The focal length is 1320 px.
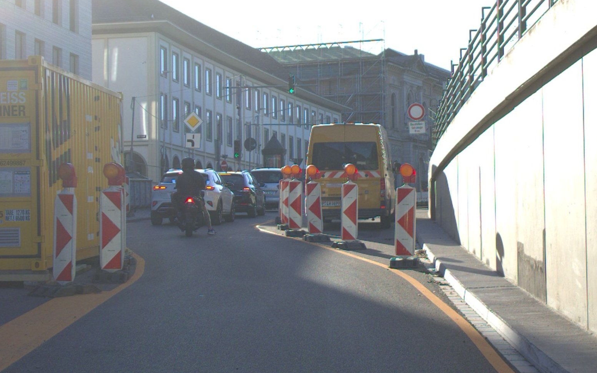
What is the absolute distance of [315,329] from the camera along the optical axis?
1239cm

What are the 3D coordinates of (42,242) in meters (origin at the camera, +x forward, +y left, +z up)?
(15.99, 3.12, -0.68)

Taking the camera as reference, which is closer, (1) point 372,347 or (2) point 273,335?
(1) point 372,347

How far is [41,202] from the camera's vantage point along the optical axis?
16.0 meters

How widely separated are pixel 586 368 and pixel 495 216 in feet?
29.7

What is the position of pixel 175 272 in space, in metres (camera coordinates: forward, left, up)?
(18.39, 1.72, -1.20)

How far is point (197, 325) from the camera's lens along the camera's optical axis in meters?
12.6

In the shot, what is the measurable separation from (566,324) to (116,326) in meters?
4.18

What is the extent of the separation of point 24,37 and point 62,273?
1761 inches

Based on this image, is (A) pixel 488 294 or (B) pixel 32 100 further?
(B) pixel 32 100

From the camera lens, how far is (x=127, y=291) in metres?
15.9

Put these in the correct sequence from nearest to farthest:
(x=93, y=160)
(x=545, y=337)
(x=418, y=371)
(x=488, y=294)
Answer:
(x=418, y=371) → (x=545, y=337) → (x=488, y=294) → (x=93, y=160)

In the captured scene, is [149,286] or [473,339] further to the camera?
[149,286]

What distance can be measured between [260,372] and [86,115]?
8.92 metres

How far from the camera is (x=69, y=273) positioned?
15.4 metres

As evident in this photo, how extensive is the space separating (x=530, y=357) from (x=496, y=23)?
8944mm

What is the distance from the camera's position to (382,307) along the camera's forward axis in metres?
14.4

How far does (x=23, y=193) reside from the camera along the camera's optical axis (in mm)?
16039

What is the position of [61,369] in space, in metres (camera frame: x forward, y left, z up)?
(9.80, 1.77, -1.36)

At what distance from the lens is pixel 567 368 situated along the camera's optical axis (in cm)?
924

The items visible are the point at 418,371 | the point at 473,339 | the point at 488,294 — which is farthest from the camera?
the point at 488,294

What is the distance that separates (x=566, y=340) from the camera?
35.0 feet

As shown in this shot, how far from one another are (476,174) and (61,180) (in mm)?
7692
